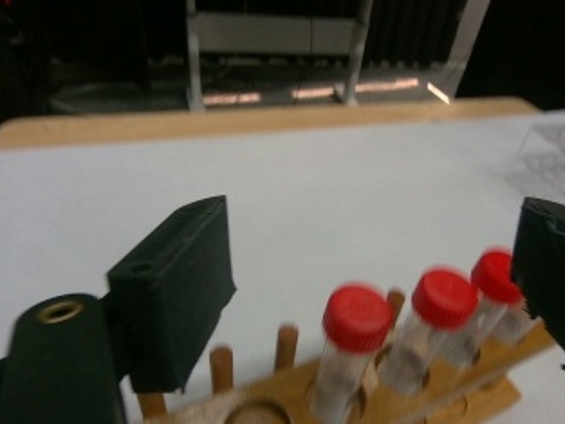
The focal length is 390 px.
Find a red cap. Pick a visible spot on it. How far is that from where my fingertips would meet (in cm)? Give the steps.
Where the fingertips would meet: pixel (369, 234), depth ≈ 11.4 cm
Red cap: pixel (358, 311), depth ≈ 12.1 cm
Ahead = object depth − fingertip depth = 12.1 − 11.4 = 0.7 cm
Right of the fingertips ≈ -0.3 cm
Down from the fingertips ≈ 2.4 cm
Distance = √(ahead² + right² + down²) = √(0.7² + (-0.3)² + 2.4²) = 2.5 cm
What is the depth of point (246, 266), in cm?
29.8
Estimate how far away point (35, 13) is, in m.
1.613
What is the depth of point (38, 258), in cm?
27.2
